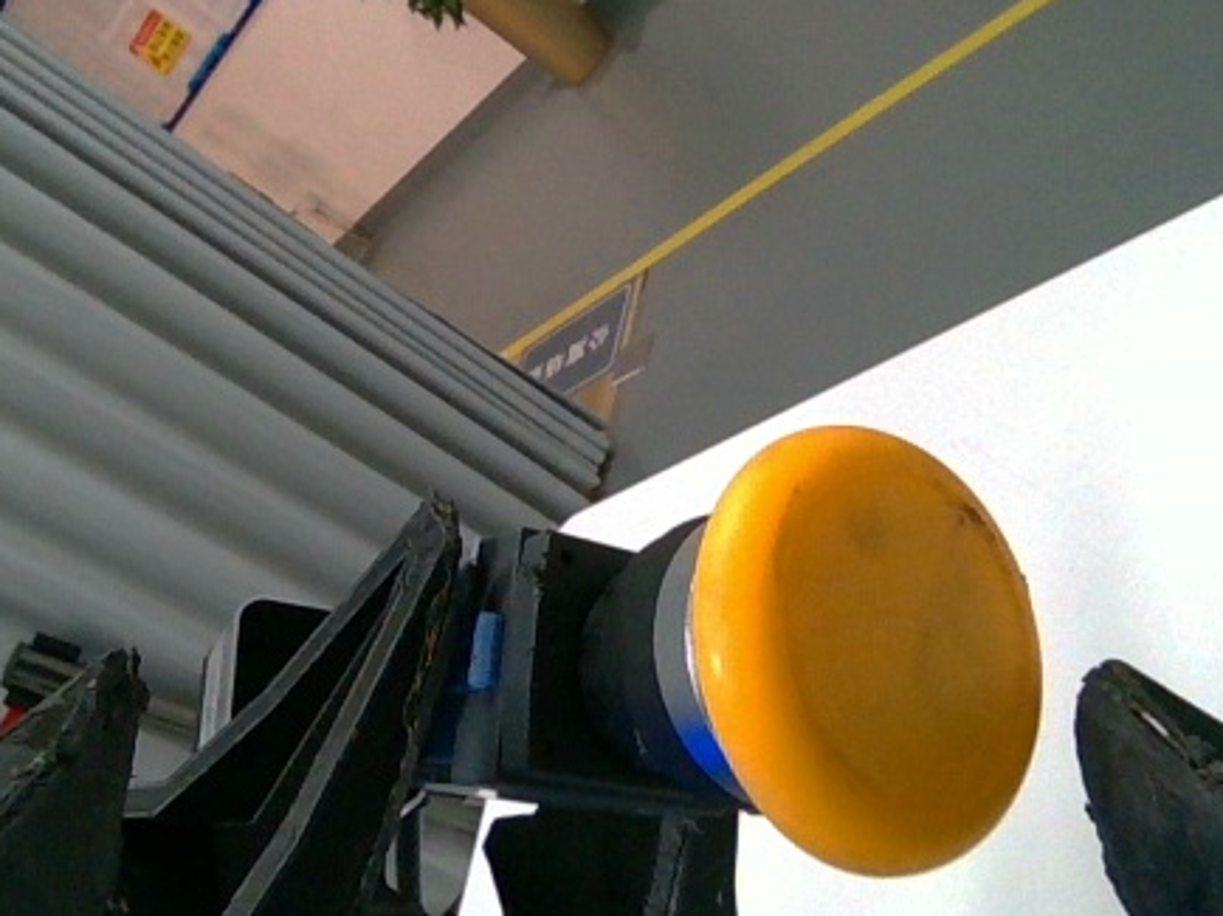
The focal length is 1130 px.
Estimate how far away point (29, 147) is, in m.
1.742
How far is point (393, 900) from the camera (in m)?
0.178
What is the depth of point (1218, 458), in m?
0.425
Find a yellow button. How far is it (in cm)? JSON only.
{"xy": [872, 652], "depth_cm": 9.0}
